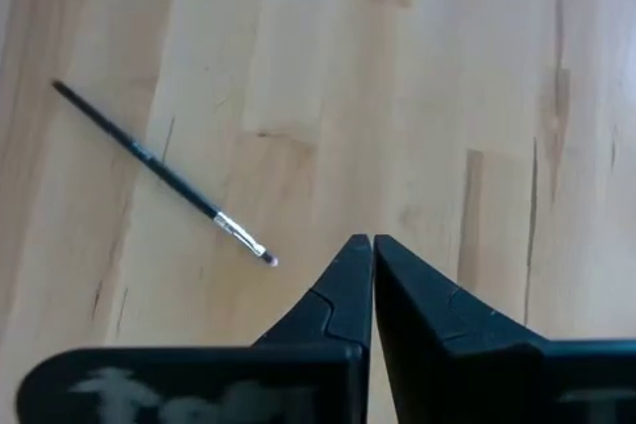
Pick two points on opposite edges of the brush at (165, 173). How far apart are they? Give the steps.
Real span ~ 14.8 cm
Edges: (55, 81), (275, 265)
Span in pixels = sqrt((275 - 55)**2 + (265 - 81)**2) = 287 px
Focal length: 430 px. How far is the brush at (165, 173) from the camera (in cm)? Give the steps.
Depth = focal length * real span / span in pixels = 430 * 14.8 / 287 = 22.2 cm
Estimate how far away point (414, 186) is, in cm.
24.5
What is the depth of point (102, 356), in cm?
3.5
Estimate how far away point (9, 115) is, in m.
0.21
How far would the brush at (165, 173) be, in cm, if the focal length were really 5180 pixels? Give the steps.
Depth = focal length * real span / span in pixels = 5180 * 14.8 / 287 = 267.1 cm
